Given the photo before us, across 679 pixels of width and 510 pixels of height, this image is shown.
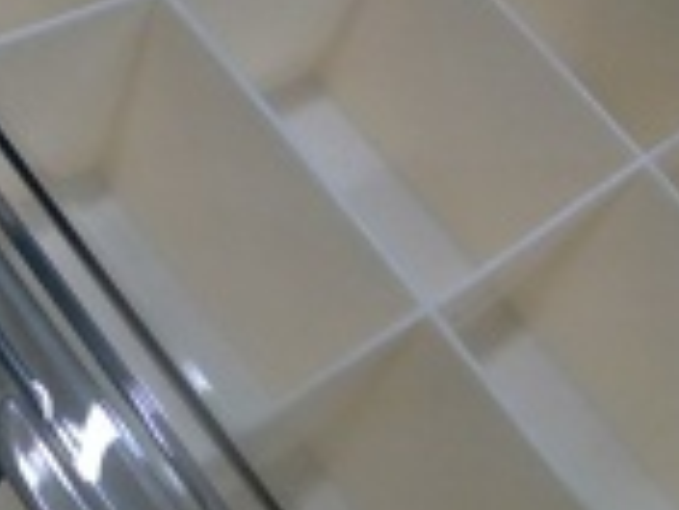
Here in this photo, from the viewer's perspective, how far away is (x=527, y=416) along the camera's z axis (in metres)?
0.206

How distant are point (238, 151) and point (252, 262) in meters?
0.019

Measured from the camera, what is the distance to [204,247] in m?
0.176

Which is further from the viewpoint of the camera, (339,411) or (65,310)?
(339,411)

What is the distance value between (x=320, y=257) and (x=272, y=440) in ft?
0.107

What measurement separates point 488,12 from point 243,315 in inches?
2.73

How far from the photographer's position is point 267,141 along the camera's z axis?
153 mm

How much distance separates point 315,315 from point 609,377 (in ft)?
0.233

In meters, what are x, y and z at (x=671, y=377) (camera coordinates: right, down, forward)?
(0.059, 0.022, 0.195)

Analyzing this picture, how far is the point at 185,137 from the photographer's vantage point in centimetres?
16.6

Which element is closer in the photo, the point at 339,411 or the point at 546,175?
the point at 339,411

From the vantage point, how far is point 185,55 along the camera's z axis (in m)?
0.157

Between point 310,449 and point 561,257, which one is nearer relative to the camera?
point 310,449

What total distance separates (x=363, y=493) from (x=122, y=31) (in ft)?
0.270

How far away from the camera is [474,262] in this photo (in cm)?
21.3

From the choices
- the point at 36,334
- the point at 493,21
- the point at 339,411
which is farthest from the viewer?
the point at 493,21

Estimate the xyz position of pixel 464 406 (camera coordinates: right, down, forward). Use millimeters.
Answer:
(17, 21, 147)

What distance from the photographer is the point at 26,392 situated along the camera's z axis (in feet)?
0.234

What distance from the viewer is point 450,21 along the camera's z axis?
194mm

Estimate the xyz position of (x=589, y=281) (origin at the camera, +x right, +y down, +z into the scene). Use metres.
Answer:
(0.045, 0.005, 0.197)

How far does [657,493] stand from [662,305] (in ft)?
0.135

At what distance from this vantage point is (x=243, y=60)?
0.642 feet

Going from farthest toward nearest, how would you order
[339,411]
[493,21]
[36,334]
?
[493,21], [339,411], [36,334]
